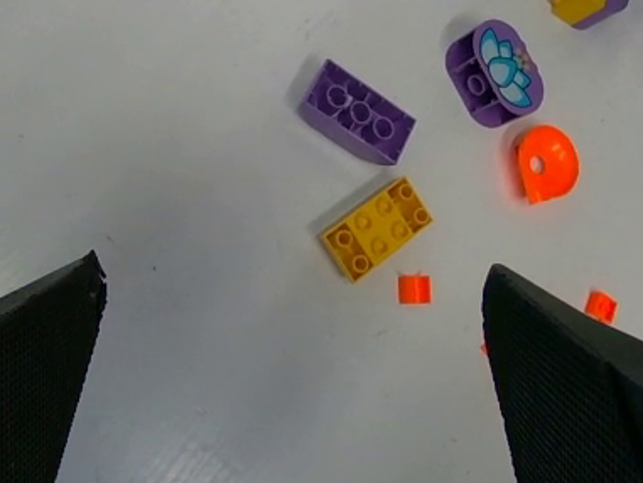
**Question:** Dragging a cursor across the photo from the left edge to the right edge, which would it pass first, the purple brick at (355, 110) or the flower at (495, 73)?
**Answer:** the purple brick

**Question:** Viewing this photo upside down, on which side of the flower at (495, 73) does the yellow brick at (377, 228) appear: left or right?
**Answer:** right

